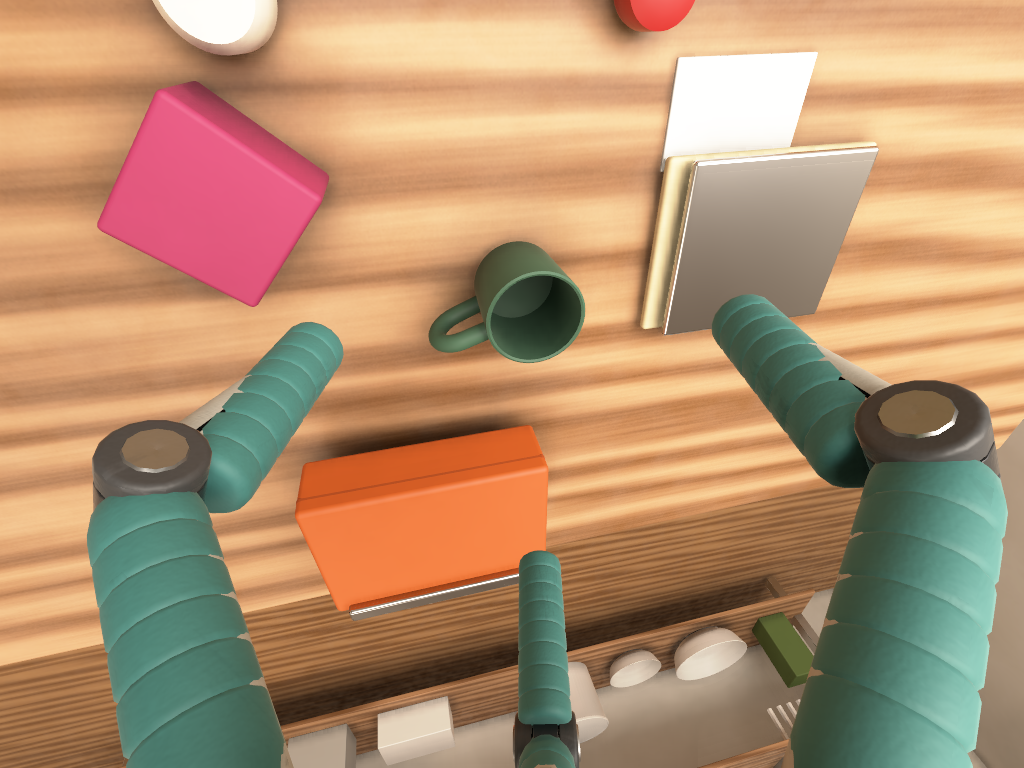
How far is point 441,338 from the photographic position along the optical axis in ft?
0.936

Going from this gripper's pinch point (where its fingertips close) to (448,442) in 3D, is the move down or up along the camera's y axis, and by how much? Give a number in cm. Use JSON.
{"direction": "down", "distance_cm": 3.2}

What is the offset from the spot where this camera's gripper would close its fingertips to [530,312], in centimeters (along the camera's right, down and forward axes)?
(0.8, -6.2, 20.5)

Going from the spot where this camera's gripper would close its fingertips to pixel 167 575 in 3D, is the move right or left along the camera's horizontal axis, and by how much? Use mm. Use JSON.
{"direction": "left", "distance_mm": 47}

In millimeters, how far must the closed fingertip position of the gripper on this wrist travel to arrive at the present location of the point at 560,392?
264

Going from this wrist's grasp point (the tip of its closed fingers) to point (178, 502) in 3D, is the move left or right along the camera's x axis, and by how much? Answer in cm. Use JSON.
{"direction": "left", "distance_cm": 5.1}

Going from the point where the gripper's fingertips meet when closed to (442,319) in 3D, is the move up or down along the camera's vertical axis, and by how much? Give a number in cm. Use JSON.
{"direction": "up", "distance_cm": 5.3}

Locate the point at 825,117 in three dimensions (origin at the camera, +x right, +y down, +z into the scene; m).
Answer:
(0.202, -0.172, 0.307)

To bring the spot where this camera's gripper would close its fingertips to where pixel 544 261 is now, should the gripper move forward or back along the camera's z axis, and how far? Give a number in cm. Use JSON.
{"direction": "forward", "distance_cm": 14.7}

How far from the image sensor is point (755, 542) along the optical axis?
2.245 meters

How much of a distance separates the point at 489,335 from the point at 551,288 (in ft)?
0.244

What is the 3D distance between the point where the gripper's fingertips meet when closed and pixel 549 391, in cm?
26.0

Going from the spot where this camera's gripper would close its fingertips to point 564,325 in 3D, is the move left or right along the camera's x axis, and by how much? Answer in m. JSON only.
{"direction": "right", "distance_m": 0.028}

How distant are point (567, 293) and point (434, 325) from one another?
0.282 ft

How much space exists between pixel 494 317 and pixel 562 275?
0.234 ft

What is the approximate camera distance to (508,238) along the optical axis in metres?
0.306

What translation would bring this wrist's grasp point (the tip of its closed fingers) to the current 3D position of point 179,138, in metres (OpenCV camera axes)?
(-0.143, -0.113, 0.068)

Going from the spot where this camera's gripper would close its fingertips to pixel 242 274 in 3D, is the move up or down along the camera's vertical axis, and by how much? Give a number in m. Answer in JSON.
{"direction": "up", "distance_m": 0.065}

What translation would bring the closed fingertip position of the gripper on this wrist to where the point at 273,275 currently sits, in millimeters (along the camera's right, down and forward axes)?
(-124, -66, 109)

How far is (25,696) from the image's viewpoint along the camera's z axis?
1684 millimetres
